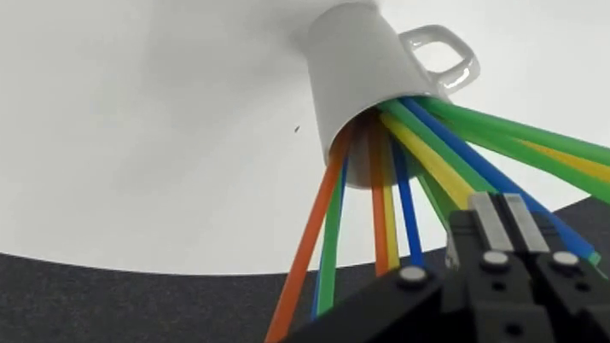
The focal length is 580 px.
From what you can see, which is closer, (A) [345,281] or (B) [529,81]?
(B) [529,81]

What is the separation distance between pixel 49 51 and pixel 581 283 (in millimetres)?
355

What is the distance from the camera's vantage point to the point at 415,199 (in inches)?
24.16

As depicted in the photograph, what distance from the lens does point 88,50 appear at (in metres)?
0.388

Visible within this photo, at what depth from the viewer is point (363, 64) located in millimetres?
350

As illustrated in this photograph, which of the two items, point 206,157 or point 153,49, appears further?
point 206,157

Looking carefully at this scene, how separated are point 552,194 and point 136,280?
61.10 inches

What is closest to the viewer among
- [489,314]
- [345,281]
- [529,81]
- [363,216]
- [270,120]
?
[489,314]

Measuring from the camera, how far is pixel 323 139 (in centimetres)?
35.8

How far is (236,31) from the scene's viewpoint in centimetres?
40.0

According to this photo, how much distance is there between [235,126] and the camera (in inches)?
18.46

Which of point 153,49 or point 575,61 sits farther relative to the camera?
point 575,61

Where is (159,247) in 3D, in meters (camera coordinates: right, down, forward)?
(-0.132, 0.070, 0.564)

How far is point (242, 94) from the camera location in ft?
1.459

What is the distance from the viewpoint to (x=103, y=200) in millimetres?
499

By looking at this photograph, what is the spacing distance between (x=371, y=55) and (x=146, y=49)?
0.149m

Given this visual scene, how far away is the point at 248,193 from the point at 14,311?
165.7 centimetres

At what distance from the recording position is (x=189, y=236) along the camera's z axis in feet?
1.853

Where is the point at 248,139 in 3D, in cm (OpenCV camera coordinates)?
(-4.4, -2.6, 48.4)

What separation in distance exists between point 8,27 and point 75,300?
1.747 metres

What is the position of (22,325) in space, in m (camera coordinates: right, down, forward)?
(-0.879, 0.485, 1.986)

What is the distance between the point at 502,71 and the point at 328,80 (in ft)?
0.676

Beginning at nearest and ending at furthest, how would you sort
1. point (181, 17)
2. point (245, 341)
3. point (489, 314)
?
point (489, 314) → point (181, 17) → point (245, 341)
